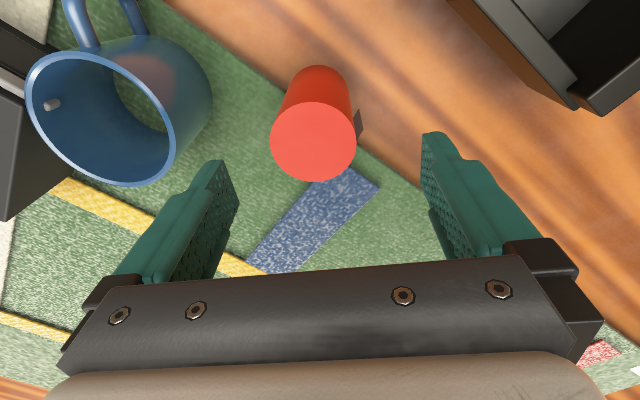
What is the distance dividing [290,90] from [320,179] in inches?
2.79

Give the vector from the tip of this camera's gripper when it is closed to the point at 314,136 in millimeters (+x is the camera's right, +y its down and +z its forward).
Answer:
(-5, -26, 40)

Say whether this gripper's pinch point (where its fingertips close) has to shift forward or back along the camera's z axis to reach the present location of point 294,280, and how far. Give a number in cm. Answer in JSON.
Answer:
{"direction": "back", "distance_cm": 8.6}

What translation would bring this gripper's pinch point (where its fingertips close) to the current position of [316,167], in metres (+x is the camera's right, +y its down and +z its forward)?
(-0.004, -0.008, 0.053)

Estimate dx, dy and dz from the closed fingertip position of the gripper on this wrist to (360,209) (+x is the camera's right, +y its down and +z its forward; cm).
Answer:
(4.2, 2.5, 17.6)

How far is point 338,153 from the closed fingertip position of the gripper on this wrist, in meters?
0.051

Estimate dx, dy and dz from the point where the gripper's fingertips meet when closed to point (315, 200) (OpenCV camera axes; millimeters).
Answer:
(-6, 15, 163)

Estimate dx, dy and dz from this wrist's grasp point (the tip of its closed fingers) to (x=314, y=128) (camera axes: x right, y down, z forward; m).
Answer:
(-0.005, -0.030, 0.037)

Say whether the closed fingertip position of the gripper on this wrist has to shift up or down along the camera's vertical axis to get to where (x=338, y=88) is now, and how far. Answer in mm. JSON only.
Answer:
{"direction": "up", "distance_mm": 67}

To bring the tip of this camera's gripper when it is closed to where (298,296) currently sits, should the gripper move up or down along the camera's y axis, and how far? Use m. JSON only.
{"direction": "down", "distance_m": 0.035}

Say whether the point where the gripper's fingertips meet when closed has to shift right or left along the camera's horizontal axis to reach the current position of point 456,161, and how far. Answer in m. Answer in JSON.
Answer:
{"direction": "right", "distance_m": 0.049}

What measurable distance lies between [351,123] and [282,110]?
44 mm

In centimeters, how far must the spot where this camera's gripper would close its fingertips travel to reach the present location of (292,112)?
5.3

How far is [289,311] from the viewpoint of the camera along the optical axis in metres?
0.061

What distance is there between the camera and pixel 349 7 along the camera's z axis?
23.7cm

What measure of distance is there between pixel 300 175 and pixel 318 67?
10.4cm

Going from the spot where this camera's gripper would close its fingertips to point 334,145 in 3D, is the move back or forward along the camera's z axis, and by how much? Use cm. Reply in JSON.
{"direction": "forward", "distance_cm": 4.4}

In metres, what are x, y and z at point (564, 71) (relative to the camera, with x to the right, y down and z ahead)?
(0.152, -0.080, 0.190)

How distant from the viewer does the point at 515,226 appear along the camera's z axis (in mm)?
83

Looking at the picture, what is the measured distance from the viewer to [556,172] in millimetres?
315
